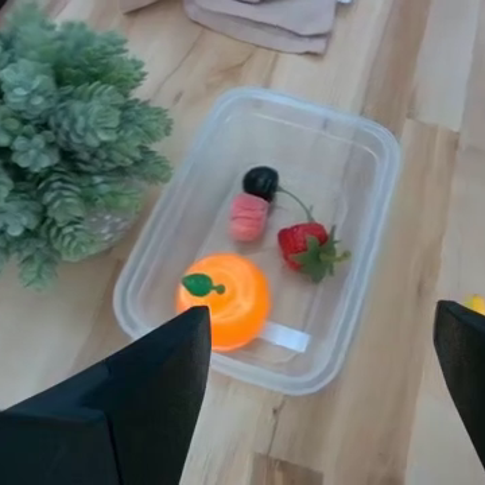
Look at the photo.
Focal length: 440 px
**Question:** If the orange round toy fruit at (224,284) were removed, would the number of items to the left of the gripper, from the camera's view, go down?
**Answer:** yes

**Question:** Nudging the orange round toy fruit at (224,284) sideways with fingers on its left side in the camera's view: away from the gripper or toward the gripper?
**Answer:** toward the gripper

